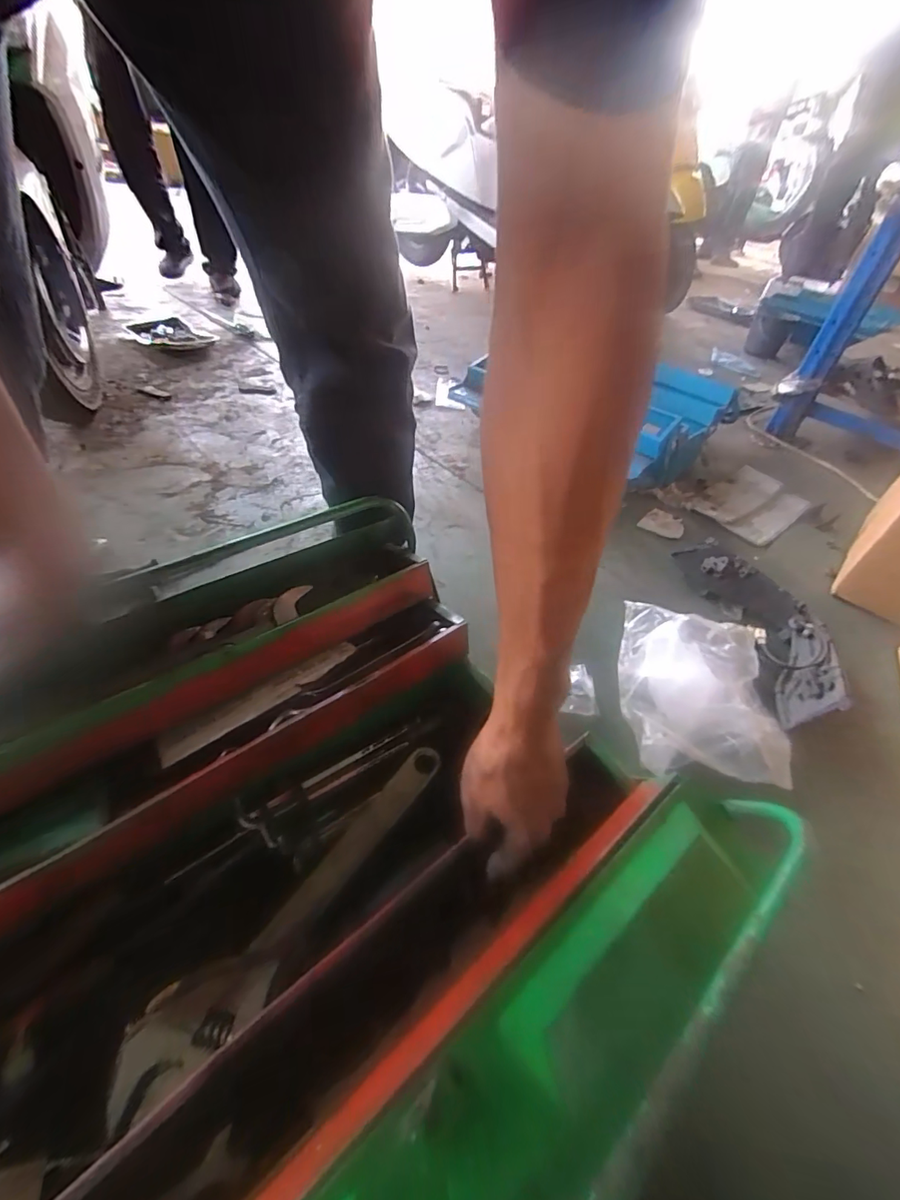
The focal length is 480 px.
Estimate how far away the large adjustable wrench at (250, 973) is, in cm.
44.6
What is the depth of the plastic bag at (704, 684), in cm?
70.2
